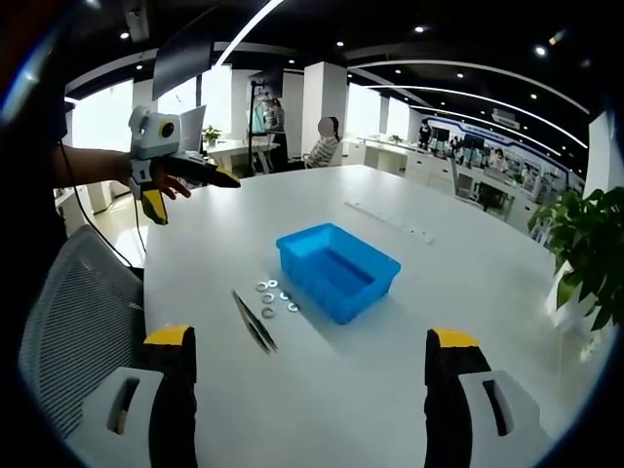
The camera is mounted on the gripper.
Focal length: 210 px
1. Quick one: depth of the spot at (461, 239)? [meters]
Roughly 0.475 m
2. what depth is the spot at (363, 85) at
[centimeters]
Roughly 407.0 cm
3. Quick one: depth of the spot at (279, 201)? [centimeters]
Roughly 62.6 cm
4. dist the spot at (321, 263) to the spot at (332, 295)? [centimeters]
Roughly 12.5 cm
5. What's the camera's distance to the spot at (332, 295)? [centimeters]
Roughly 24.4 cm
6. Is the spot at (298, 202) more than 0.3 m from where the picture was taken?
Yes
